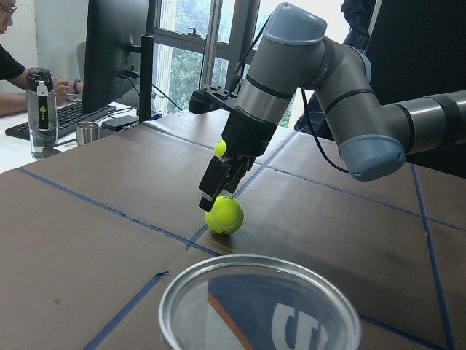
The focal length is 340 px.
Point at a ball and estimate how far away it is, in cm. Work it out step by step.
Location: (226, 218)
Endpoints: (214, 231), (237, 200)
Apparent span = √((237 − 214)² + (231 − 200)²) = 39 px
Actual span ≈ 6.5 cm
Depth = focal length × actual span ÷ apparent span = 340 × 6.5 ÷ 39 = 56.7 cm
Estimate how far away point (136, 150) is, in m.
0.856
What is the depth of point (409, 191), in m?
0.912
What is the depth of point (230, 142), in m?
0.475
